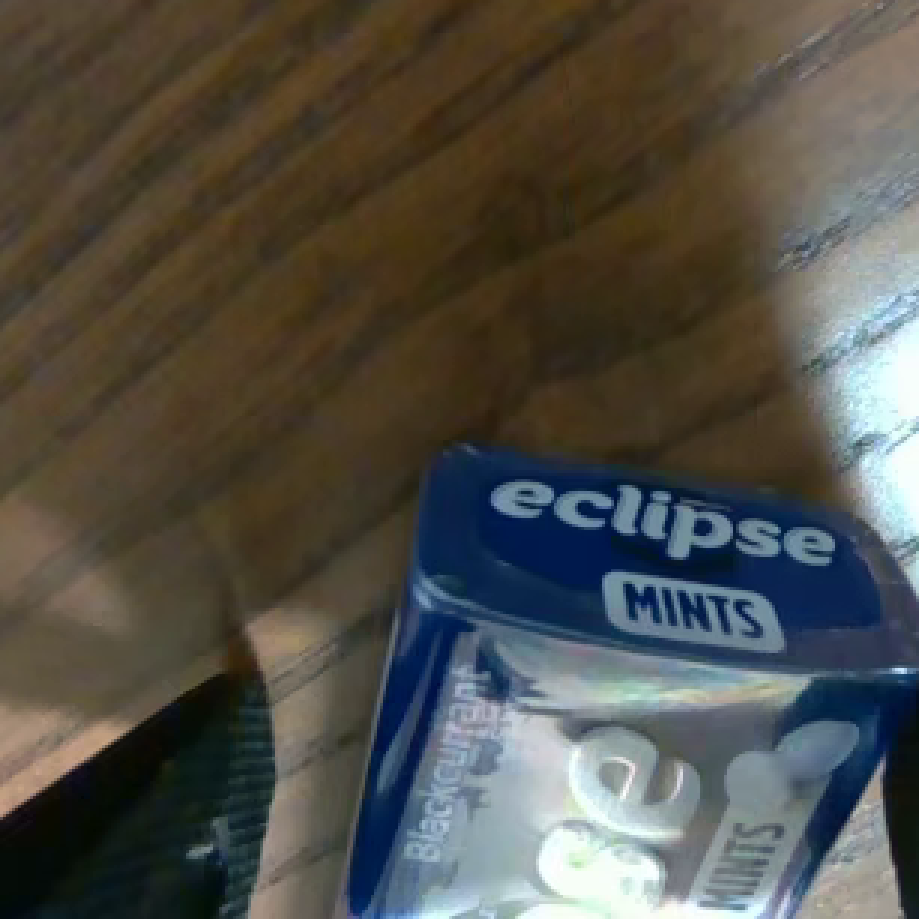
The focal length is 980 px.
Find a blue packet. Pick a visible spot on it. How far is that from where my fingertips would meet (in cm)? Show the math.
Where the fingertips would meet: pixel (561, 725), depth ≈ 9.5 cm
Blue packet: pixel (666, 636), depth ≈ 6.7 cm
Forward = object depth - fingertip depth = 6.7 - 9.5 = -2.8 cm
Right of the fingertips ≈ 0.7 cm
Down from the fingertips ≈ -1.6 cm
Distance = √(forward² + right² + down²) = √((-2.8)² + 0.7² + (-1.6)²) = 3.3 cm
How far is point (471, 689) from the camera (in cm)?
6.8
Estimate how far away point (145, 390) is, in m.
0.081
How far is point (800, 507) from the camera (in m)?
0.086
